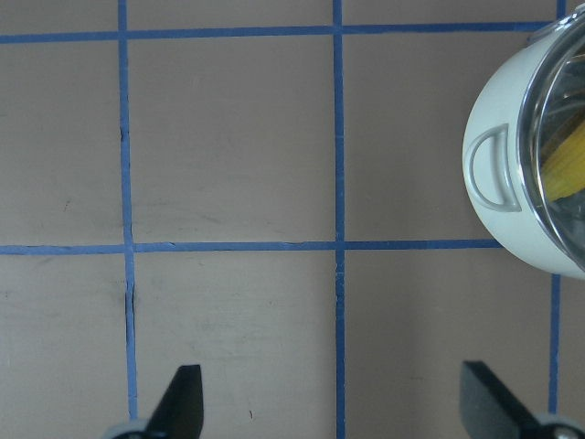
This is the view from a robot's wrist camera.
Query: What's the approach distance from the fingertips to the lid at pixel (549, 96)?
Result: 19.2 centimetres.
Query: How far apart sideways are the gripper tips and the lid at pixel (549, 96), and in what direction?
Result: Right 19.2 centimetres.
Query: In gripper-forward terms, how far away is the pot at pixel (525, 132) from the tips?
Result: 18.2 centimetres.
Query: In the wrist-mounted camera's frame, is an up or a down shift needed to point at the lid at pixel (549, 96)?
Result: Up.
Query: what in-plane offset gets the end effector aligned with the pot at pixel (525, 132) in the wrist cam view
Result: Right 16.8 centimetres, up 10.8 centimetres.
